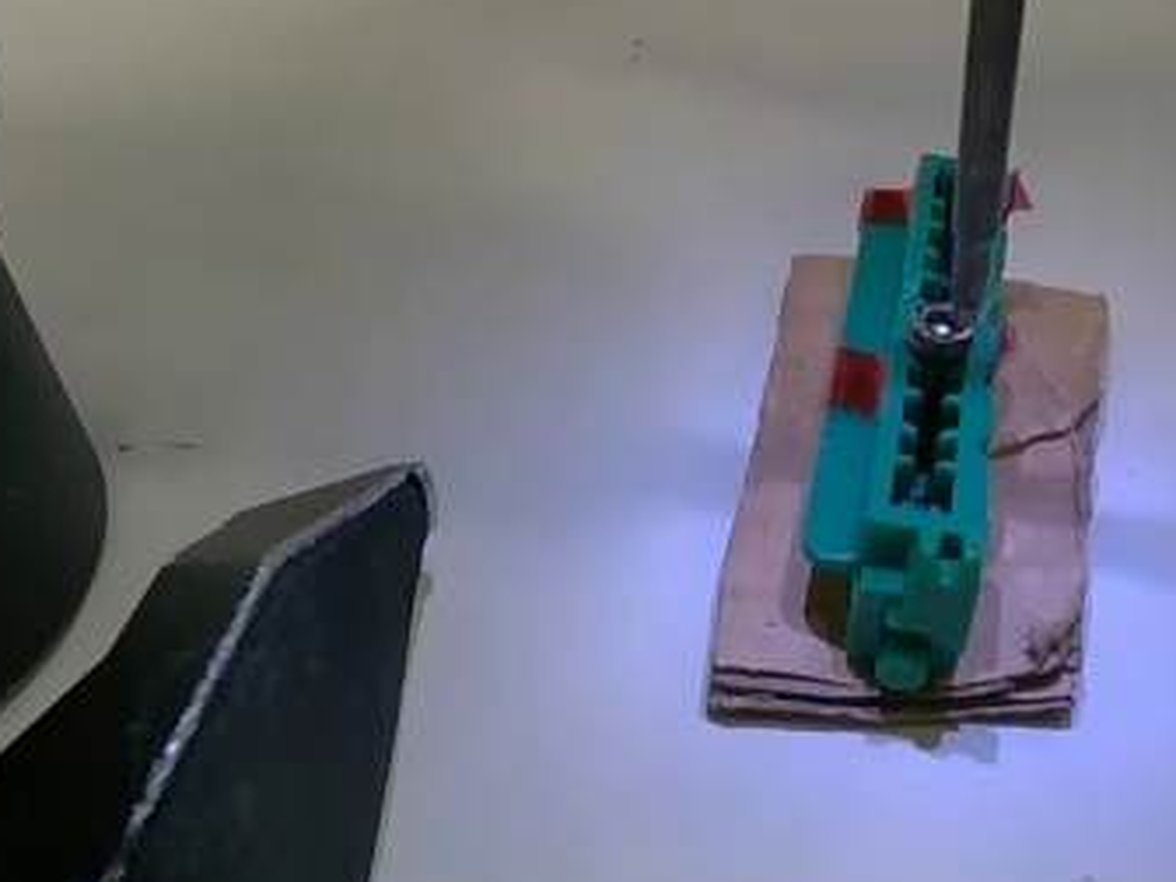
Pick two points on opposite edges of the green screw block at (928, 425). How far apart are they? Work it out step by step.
Real size ≈ 1.2 cm
Edge pixels: (826, 413), (992, 434)
Apparent size = √((992 - 826)² + (434 - 413)²) = 167 px
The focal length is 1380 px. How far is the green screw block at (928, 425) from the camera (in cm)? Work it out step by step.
Distance from the camera = focal length × real size / apparent size = 1380 × 1.2 / 167 = 9.9 cm
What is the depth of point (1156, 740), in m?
0.10
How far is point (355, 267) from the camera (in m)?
0.13
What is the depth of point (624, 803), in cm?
9.5
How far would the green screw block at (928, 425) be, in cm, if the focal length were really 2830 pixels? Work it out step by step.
Distance from the camera = focal length × real size / apparent size = 2830 × 1.2 / 167 = 20.3 cm
